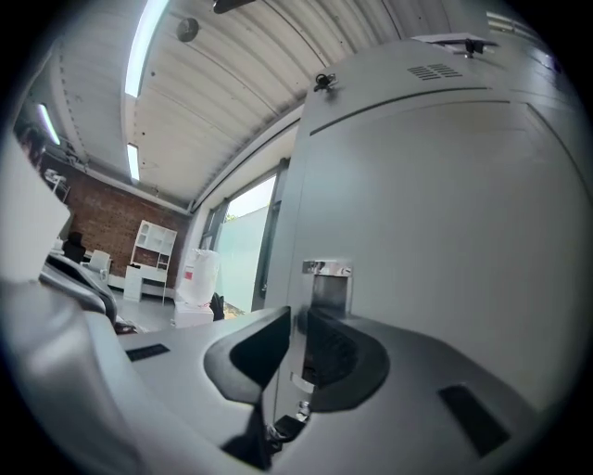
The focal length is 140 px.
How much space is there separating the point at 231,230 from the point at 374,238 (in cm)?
233.4

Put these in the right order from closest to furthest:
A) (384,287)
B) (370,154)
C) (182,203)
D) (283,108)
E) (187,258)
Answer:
(384,287), (370,154), (187,258), (283,108), (182,203)

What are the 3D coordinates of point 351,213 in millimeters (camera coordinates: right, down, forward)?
(42, -19, 105)

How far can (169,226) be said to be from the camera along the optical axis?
9.504ft

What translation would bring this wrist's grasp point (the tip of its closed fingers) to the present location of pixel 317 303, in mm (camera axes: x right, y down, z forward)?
(23, 4, 7)

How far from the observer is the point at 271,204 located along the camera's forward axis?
55.23 inches

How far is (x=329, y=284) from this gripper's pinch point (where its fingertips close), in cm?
3.5

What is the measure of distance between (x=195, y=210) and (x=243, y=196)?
2092 mm

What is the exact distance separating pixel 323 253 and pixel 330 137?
141mm

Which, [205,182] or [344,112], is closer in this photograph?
[344,112]

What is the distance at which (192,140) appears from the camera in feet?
5.111

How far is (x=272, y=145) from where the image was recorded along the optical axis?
1422mm

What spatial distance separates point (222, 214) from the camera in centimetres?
253.3

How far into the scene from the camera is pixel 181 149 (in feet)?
5.521

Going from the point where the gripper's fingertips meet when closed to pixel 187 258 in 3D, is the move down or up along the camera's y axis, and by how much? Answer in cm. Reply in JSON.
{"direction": "down", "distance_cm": 11.5}

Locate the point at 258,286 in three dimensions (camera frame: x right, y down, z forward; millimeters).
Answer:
(-349, 426, 1171)

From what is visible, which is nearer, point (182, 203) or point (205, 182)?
point (205, 182)

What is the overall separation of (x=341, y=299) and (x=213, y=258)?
1.211m

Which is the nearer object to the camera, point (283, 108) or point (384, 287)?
point (384, 287)

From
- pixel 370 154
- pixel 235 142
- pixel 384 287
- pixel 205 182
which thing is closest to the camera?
pixel 384 287

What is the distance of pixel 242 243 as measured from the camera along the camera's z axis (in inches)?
69.22

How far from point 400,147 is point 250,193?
228.1 cm

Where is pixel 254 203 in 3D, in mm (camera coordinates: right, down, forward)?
(-631, -490, 1911)

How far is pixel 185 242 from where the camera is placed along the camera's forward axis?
9.846ft

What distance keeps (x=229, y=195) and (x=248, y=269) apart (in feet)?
5.804

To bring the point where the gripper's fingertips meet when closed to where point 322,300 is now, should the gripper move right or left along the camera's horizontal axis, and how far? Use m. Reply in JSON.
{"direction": "right", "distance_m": 0.028}

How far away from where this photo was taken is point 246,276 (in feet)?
4.901
